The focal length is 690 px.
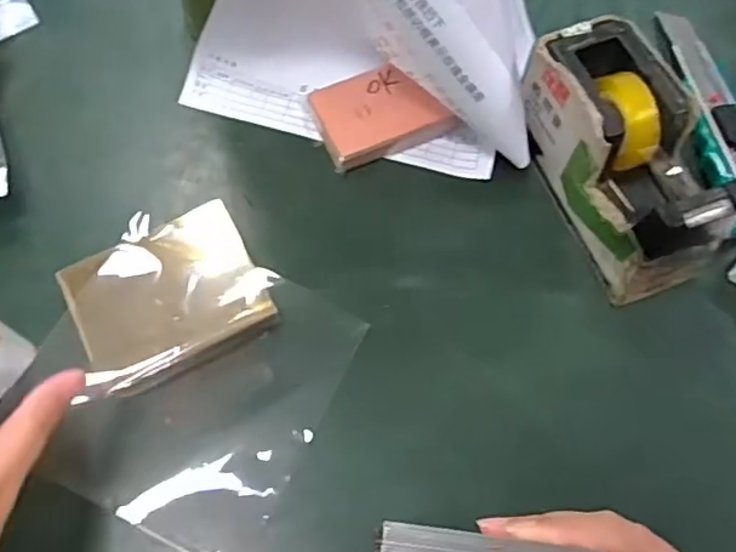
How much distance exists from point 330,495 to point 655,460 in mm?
170

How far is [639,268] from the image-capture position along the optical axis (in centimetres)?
37.0

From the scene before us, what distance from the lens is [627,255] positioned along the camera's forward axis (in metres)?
0.376

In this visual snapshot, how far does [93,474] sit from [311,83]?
11.03 inches

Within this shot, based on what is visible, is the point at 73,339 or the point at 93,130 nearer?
the point at 73,339

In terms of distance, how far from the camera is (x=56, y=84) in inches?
17.62

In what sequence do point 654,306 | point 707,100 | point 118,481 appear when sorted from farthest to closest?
point 707,100 → point 654,306 → point 118,481

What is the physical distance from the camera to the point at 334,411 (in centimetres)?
37.1

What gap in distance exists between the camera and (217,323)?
1.217 ft

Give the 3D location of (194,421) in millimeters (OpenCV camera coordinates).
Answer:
(-95, 79, 367)

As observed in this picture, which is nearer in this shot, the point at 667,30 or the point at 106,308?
the point at 106,308

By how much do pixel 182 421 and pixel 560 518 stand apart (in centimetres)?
19.8

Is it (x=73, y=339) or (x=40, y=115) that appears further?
(x=40, y=115)

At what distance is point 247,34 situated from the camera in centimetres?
44.0

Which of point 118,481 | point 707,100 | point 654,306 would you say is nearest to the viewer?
point 118,481

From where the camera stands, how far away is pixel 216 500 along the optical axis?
347 mm

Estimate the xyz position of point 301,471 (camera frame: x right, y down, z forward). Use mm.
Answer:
(-35, 103, 359)

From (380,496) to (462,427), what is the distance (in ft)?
0.194

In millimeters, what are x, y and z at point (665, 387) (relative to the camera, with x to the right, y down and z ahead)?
(157, 60, 377)

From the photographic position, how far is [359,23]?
43.2 cm

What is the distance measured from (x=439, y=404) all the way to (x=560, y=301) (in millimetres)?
94

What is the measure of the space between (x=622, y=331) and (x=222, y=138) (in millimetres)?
267

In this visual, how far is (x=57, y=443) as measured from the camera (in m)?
0.356
